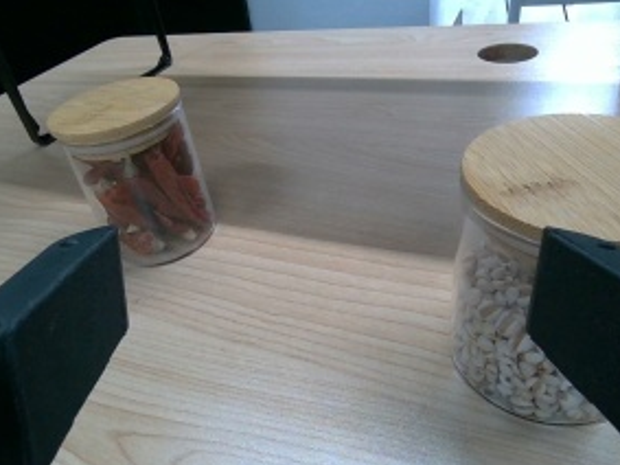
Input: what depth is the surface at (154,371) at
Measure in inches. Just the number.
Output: 8.1
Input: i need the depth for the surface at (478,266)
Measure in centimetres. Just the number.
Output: 15.2
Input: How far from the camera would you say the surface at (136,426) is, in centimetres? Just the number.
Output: 18.6
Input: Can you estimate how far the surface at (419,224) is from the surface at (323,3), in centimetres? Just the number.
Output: 181.3
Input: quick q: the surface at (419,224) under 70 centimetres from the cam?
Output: yes
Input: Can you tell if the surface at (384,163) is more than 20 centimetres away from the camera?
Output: yes
